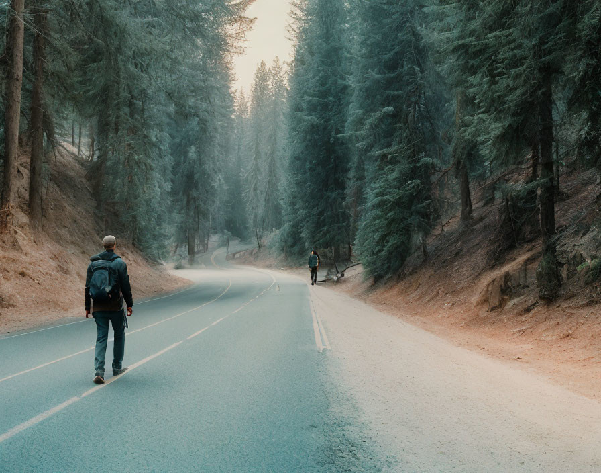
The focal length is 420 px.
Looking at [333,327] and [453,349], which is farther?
[333,327]

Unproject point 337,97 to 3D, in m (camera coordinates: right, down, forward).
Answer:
(3.26, -12.18, 36.34)

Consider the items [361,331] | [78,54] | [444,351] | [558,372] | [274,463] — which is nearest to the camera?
[274,463]

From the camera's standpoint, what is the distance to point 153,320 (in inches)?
489

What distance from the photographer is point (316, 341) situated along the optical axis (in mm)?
9133

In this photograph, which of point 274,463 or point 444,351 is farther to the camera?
point 444,351

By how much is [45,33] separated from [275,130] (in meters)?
48.2

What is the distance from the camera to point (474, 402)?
16.5 feet

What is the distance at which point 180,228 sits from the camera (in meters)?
51.2

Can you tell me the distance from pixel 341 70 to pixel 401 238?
23176 mm

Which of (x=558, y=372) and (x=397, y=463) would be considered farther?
(x=558, y=372)

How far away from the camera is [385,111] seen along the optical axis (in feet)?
62.8

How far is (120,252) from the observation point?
896 inches

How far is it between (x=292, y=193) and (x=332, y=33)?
14355 millimetres

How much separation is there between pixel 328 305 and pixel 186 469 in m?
13.2

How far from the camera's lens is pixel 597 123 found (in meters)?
7.87

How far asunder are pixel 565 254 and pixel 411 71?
41.9ft

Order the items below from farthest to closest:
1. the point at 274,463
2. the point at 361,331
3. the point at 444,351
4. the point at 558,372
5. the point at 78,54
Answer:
the point at 78,54 > the point at 361,331 > the point at 444,351 > the point at 558,372 > the point at 274,463

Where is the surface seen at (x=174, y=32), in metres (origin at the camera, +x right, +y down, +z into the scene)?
(-5.97, -9.61, 19.61)

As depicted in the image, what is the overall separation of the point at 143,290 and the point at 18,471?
63.3 feet

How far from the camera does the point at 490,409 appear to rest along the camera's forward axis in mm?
4777

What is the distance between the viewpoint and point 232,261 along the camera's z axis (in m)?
63.2

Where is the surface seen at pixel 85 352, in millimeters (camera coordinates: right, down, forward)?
(-4164, 2241, 8047)
